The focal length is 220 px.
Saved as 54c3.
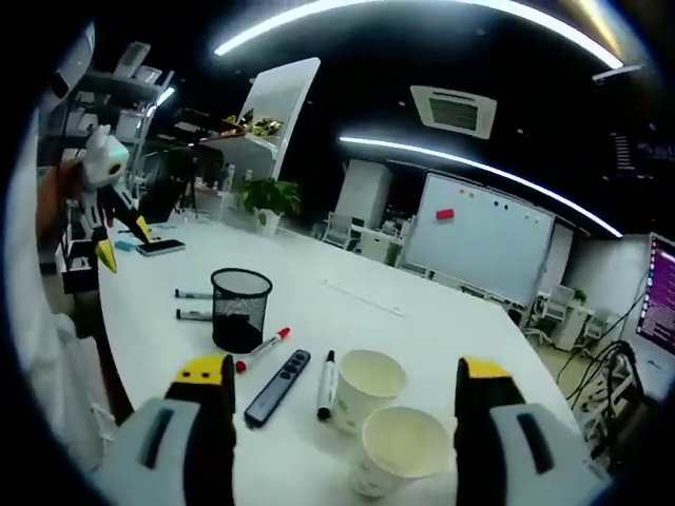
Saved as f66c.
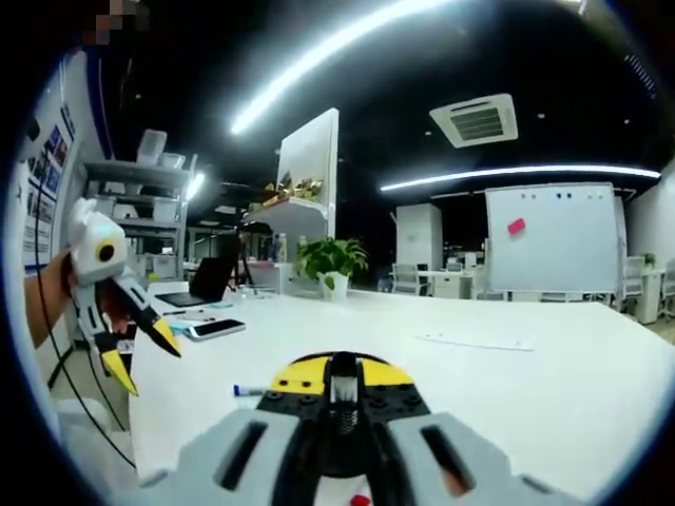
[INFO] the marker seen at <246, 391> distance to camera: 0.234 m.
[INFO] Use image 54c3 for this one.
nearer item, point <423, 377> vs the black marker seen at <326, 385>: The black marker seen at <326, 385>.
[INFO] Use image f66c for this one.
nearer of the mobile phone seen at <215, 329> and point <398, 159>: The mobile phone seen at <215, 329>.
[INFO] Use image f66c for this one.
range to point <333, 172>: 1.482 m.
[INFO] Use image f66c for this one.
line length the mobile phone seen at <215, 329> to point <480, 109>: 2.686 m.
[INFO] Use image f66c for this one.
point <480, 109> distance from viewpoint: 1.644 m.
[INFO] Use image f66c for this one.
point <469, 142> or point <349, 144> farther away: Point <349, 144>.
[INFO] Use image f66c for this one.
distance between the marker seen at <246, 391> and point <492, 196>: 1.392 m.
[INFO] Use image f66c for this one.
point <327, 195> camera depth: 1.448 m.
